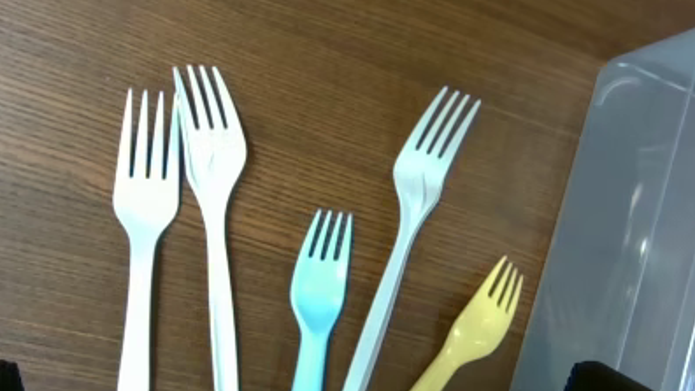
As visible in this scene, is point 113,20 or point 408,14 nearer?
point 113,20

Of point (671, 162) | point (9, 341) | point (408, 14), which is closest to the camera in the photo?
point (9, 341)

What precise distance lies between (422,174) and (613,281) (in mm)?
126

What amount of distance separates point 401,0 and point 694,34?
0.135m

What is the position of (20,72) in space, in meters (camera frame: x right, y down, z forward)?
(-0.135, -0.051, 0.223)

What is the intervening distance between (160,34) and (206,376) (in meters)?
0.151

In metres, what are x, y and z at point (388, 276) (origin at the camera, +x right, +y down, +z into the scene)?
(0.019, 0.038, 0.272)

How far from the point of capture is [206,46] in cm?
24.8

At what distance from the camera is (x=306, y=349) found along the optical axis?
0.841ft

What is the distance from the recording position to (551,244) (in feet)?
1.000

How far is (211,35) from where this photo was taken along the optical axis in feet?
0.814

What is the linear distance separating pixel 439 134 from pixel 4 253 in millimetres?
201

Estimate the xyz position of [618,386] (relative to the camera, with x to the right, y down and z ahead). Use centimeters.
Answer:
(3.9, 2.8, 8.6)

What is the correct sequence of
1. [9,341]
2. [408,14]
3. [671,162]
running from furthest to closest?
[408,14] > [671,162] > [9,341]

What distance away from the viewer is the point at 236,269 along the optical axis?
251 mm

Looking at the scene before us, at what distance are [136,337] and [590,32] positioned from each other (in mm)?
275

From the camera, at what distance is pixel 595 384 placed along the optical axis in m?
0.090

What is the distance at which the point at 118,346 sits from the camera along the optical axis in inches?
9.25

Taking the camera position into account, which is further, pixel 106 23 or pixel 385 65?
pixel 385 65

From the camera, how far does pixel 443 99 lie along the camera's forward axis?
0.284m

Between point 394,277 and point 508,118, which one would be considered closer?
point 394,277

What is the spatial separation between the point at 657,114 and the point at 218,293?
10.02 inches

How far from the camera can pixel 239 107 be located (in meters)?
0.252
